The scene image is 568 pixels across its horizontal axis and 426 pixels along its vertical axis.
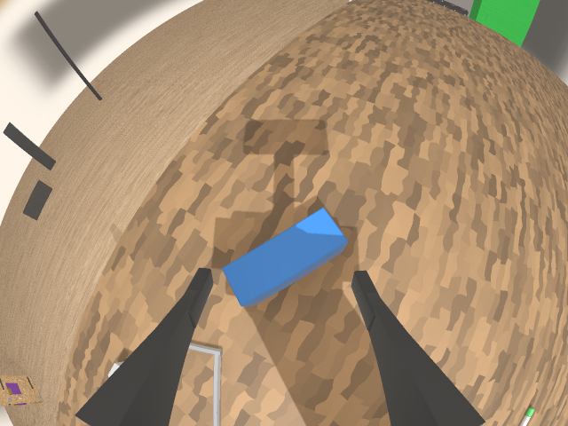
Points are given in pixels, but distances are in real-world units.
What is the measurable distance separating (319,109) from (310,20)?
2.638 metres

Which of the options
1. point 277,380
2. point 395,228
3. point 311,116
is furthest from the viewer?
point 311,116

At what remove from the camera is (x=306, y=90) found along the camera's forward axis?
0.223m

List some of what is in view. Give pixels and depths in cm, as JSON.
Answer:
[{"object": "block", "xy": [285, 258], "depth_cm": 12.8}, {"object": "hex key", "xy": [216, 377], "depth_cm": 12.4}]

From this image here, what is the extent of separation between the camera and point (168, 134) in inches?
53.14

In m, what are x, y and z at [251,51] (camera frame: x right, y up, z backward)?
(-0.290, 1.443, -1.659)

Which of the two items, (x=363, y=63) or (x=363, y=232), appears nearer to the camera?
(x=363, y=232)

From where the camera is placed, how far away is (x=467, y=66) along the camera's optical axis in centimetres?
23.1

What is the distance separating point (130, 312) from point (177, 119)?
159.0 centimetres

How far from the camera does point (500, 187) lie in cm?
15.2

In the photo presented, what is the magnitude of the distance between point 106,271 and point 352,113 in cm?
29.0

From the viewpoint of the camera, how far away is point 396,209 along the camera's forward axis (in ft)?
0.525

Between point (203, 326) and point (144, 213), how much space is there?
4.72 inches

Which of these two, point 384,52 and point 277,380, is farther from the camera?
point 384,52

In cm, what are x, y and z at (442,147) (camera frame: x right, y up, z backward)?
(15.4, 6.3, -17.6)

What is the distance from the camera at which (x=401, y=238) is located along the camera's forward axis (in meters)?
0.151

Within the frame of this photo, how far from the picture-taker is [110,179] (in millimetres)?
1287

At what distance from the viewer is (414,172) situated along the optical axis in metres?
0.170
